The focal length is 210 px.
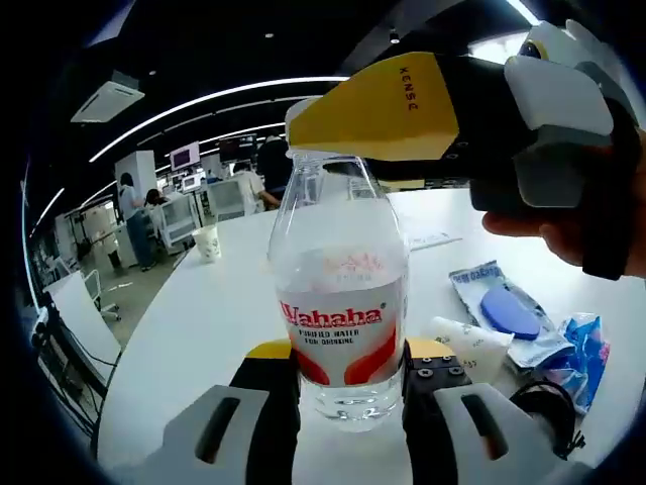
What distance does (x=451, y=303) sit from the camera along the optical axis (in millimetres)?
271

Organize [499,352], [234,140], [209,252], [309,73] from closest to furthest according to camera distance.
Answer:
1. [499,352]
2. [209,252]
3. [234,140]
4. [309,73]

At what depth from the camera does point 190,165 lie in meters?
2.337

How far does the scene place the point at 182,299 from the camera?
32.5 centimetres

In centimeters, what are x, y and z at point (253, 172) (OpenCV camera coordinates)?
(-106.6, -92.0, 230.5)

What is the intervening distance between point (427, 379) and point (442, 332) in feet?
0.377

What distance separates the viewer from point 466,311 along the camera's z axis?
0.806 ft

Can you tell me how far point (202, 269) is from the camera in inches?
17.37

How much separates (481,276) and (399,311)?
30.1cm

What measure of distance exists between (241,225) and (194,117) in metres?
4.801

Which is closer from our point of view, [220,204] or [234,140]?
[220,204]

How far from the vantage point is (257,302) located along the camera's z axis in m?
0.316

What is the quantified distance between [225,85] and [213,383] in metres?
4.238

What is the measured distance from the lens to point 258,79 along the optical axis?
2716 mm

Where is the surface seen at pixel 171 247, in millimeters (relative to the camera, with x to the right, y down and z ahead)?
(-2034, -20, 1937)

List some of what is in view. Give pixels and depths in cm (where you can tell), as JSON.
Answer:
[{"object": "blue-and-white wrapper", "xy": [583, 354]}, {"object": "flat white sheet", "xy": [430, 239], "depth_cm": 47.8}, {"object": "paper cup", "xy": [207, 243], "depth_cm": 44.7}, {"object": "small white pouch", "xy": [470, 345], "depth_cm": 13.8}, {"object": "clear packet", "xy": [476, 286]}, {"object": "white table", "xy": [202, 323], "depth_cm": 26.7}]

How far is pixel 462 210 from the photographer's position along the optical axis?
2.239 feet

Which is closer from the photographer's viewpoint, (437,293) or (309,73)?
(437,293)
